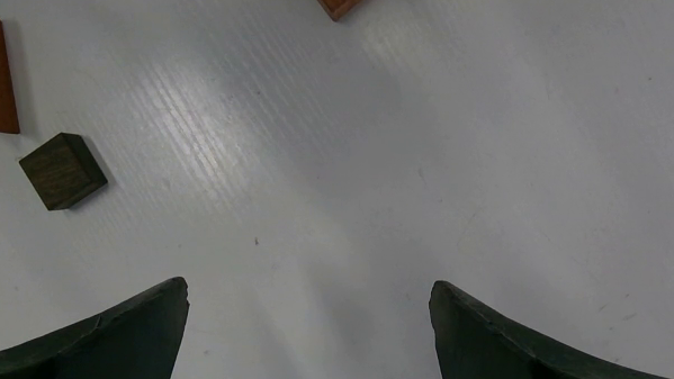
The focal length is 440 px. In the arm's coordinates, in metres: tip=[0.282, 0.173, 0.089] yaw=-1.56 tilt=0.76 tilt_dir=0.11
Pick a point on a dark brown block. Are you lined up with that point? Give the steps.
Dark brown block: at (62, 170)
Going straight down, the gripper lands at: (329, 252)
Error right in the picture ≈ -0.135 m
Error up in the picture ≈ 0.042 m
Picture right, in the arm's axes = (cos(yaw), sin(yaw)) = (cos(-1.56), sin(-1.56)) = (0.011, -1.000)
Picture up, in the arm's axes = (-sin(yaw), cos(yaw)) = (1.000, 0.011)
Move = error right · picture right + error up · picture up = -0.135 · (0.011, -1.000) + 0.042 · (1.000, 0.011) = (0.041, 0.135) m
Goal = tip + move = (0.282, 0.173) + (0.041, 0.135) = (0.323, 0.308) m
Length of the move = √(0.041² + 0.135²) = 0.141 m
Lined up (within 0.02 m)? 0.141 ≥ 0.02, so no
